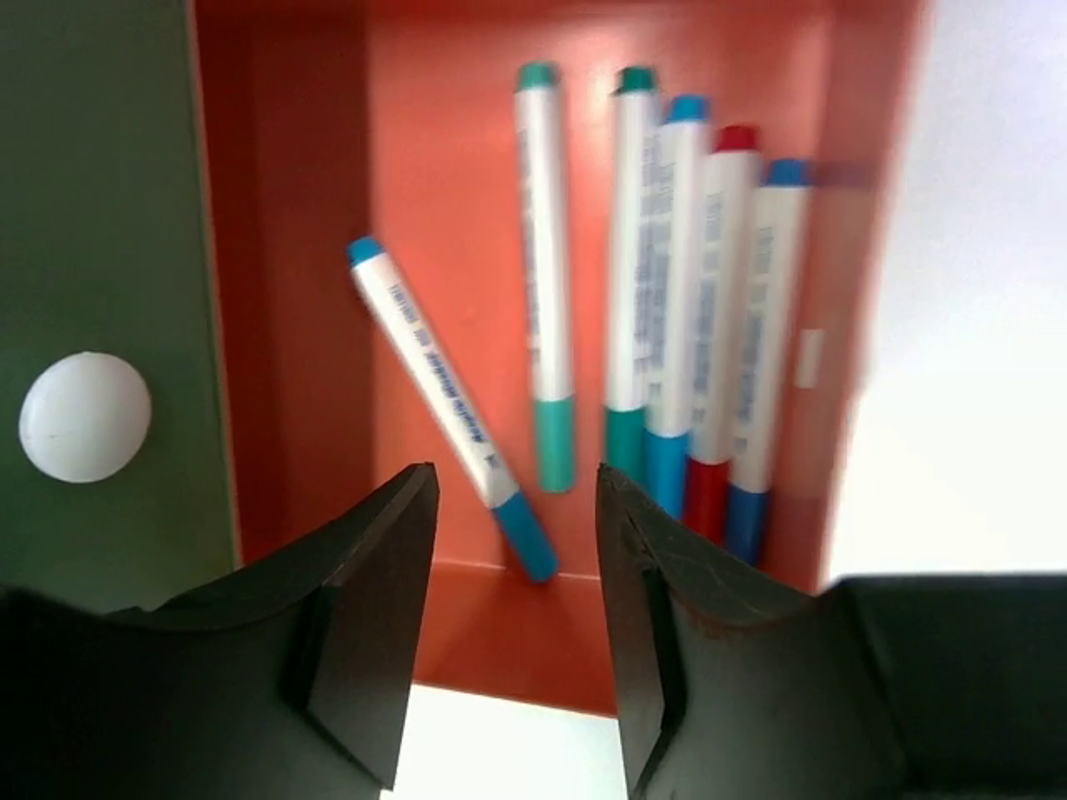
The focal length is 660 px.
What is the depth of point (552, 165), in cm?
18.0
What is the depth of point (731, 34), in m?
0.165
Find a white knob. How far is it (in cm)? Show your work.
Location: (87, 407)
Edge pixels: (55, 478), (115, 357)
Apparent size = √((115 - 55)² + (478 - 357)²) = 135 px
Actual size ≈ 2.1 cm
Depth = focal length · actual size / apparent size = 660 · 2.1 / 135 = 10.3 cm
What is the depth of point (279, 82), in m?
0.191
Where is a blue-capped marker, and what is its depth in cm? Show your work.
Location: (384, 290)
Edge pixels: (355, 242), (551, 575)
Apparent size = √((551 - 355)² + (575 - 242)²) = 386 px
Actual size ≈ 12.2 cm
Depth = focal length · actual size / apparent size = 660 · 12.2 / 386 = 20.9 cm
